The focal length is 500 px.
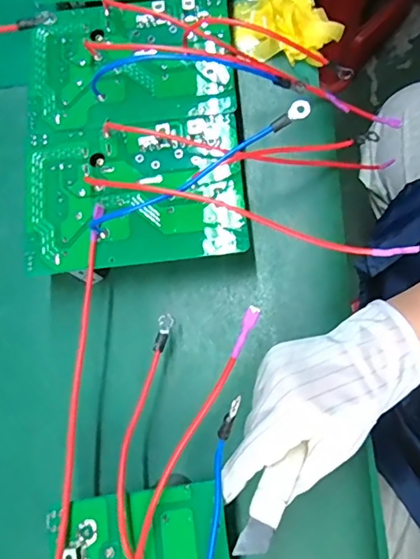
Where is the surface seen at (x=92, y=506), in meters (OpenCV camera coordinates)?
(-0.074, 0.144, 0.331)

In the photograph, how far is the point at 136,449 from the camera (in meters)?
0.375

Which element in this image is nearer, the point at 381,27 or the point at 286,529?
the point at 286,529

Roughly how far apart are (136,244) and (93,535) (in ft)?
0.621

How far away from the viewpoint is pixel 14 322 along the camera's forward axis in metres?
0.412

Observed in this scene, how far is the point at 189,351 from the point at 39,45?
0.894 ft

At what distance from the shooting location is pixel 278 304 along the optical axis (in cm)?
39.3

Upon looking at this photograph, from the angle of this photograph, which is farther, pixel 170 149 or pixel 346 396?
pixel 170 149

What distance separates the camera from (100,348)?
0.401m

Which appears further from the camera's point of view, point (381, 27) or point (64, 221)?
point (381, 27)

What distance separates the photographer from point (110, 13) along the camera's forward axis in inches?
15.53

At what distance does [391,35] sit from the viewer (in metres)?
1.114

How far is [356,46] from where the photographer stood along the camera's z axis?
1.015 meters

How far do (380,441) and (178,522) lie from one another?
0.789ft

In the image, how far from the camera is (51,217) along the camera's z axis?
1.207ft

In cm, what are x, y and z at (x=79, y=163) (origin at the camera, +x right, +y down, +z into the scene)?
(-9.7, -8.7, 37.4)

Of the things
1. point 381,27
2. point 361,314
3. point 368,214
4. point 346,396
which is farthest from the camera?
point 381,27

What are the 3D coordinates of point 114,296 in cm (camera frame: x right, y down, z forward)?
(-7.6, 1.3, 40.7)

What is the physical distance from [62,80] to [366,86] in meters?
0.956

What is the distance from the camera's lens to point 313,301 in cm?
39.1

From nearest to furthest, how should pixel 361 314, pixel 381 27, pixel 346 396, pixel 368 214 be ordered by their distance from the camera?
pixel 346 396 → pixel 361 314 → pixel 368 214 → pixel 381 27

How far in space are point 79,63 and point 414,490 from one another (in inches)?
18.30

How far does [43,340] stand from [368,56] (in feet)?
3.274
